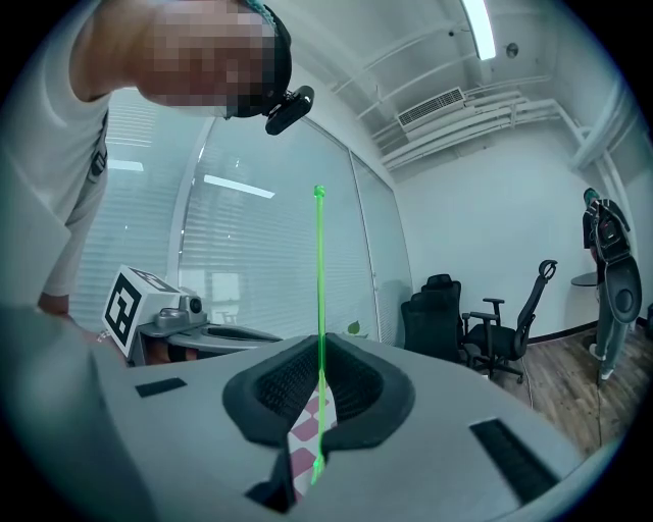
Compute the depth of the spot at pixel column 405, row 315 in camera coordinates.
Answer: 126.1 cm
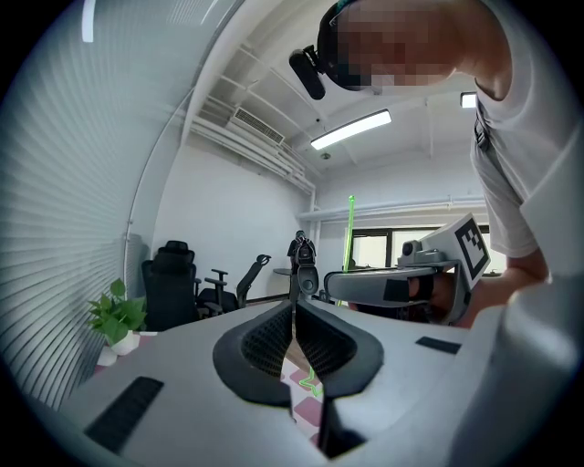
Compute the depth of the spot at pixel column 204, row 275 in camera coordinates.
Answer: 187.6 cm
